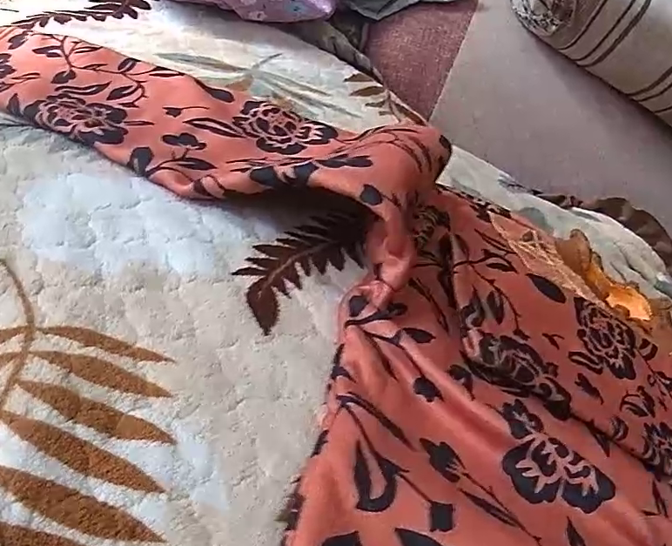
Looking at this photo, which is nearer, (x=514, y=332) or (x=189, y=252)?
(x=189, y=252)

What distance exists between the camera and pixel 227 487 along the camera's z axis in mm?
157

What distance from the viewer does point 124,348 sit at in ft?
0.597

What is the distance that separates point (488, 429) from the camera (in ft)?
0.714

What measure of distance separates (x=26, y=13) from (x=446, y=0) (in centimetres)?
44.7

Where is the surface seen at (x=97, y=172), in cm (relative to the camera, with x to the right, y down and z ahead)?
(-12.3, -5.9, 26.4)

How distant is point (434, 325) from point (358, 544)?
0.460 ft

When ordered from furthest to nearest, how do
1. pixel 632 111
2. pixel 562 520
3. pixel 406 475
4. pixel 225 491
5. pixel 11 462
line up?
pixel 632 111, pixel 562 520, pixel 406 475, pixel 225 491, pixel 11 462

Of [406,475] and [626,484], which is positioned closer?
[406,475]

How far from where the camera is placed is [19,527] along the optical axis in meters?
0.112

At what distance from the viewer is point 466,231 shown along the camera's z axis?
370mm

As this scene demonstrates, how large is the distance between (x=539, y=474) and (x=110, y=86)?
13.88 inches

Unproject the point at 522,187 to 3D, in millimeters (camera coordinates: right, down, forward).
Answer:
(209, -104, 577)

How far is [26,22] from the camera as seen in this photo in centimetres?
42.3

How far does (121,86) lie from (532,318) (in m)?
0.311

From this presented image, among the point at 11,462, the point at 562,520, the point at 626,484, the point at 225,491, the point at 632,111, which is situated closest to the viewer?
the point at 11,462

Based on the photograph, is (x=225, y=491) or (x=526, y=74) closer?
(x=225, y=491)

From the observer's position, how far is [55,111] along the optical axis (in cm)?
28.0

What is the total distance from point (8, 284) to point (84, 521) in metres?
0.104

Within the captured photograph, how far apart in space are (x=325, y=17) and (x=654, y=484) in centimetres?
53.6

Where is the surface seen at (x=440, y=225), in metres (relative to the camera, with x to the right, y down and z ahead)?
(0.071, -0.034, 0.359)

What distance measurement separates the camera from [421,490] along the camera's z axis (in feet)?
0.565

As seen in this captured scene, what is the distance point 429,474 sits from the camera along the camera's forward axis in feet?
0.599
